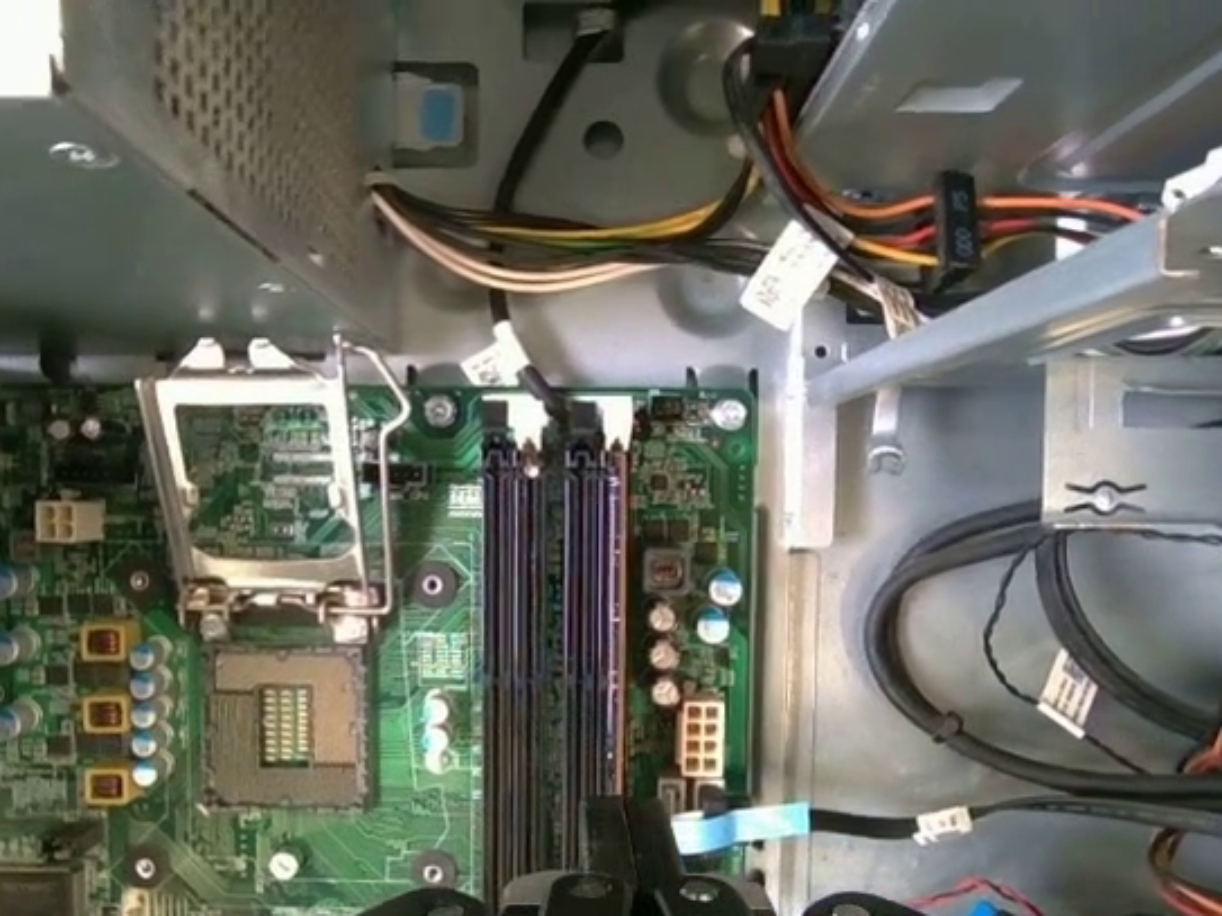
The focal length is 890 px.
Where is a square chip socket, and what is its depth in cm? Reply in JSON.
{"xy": [282, 721], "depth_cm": 22.6}
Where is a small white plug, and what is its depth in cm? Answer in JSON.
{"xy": [698, 734], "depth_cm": 21.6}
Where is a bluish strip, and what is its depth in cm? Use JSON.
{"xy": [597, 633], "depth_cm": 21.8}
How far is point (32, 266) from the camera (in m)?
0.141
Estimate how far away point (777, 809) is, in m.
0.212
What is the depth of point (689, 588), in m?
0.221
